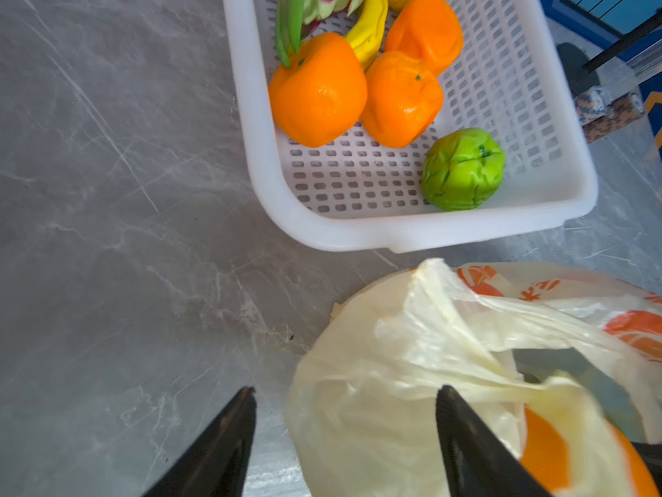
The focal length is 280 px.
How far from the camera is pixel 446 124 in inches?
11.55

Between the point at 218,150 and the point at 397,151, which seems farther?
the point at 397,151

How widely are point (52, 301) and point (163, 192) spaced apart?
0.277ft

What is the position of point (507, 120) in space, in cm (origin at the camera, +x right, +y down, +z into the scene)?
(16.2, -10.9, 24.3)

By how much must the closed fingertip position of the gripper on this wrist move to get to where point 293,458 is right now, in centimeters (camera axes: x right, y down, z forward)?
(-3.0, 8.5, 10.1)

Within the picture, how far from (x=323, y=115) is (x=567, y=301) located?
0.603ft

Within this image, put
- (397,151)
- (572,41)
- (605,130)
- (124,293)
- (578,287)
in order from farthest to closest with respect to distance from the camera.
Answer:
(572,41) > (605,130) > (397,151) > (124,293) > (578,287)

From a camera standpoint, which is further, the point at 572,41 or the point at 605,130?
the point at 572,41

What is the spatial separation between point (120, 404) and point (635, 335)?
0.961ft

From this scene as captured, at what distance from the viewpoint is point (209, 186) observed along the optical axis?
8.38 inches

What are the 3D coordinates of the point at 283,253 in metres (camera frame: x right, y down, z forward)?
(-0.037, 0.004, 0.221)

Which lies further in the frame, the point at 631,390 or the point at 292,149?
the point at 292,149

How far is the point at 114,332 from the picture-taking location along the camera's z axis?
17.8 cm

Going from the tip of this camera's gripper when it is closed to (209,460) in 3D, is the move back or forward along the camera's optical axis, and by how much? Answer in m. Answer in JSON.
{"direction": "back", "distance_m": 0.028}

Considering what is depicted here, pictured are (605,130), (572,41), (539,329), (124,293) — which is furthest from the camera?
(572,41)

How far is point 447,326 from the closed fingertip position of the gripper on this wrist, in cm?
5.2

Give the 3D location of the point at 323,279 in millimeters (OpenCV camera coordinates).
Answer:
(-5, 24, 227)

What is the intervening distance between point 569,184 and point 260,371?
0.880ft

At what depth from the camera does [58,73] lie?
196 mm

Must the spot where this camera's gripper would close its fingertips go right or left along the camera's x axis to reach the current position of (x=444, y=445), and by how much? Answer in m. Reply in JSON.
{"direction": "right", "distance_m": 0.030}

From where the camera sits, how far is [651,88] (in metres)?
0.58

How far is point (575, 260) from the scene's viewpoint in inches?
13.79

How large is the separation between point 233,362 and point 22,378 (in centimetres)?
10.6

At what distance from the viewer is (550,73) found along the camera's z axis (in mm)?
218

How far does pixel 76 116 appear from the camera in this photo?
0.19 metres

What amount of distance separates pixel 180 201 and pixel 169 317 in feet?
0.25

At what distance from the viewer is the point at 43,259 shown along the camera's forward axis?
6.85 inches
